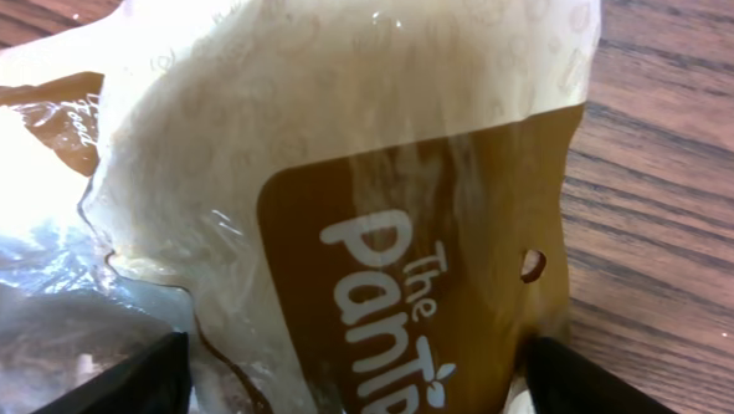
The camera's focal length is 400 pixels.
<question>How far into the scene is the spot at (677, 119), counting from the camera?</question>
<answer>About 85mm</answer>
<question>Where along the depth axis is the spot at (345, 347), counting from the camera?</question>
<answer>About 70mm</answer>
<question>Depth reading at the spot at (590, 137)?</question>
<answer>About 87mm</answer>
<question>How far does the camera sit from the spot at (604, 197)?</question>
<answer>About 90mm</answer>
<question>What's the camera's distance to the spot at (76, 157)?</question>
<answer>About 84mm</answer>
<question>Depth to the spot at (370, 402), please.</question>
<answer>About 72mm</answer>
